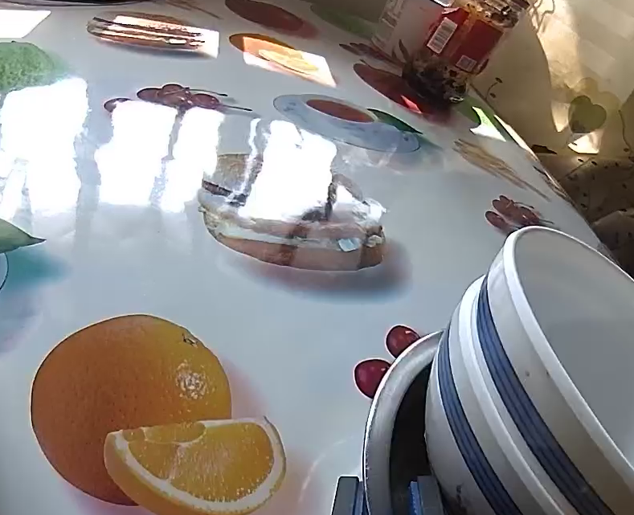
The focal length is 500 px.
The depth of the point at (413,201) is 28.8 centimeters.
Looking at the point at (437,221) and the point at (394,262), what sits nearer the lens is the point at (394,262).
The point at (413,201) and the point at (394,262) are 6.6 centimeters apart.
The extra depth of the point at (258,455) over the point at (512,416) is 5.7 centimeters.
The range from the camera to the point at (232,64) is 33.0 centimeters.
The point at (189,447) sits 13.5 centimeters from the camera.
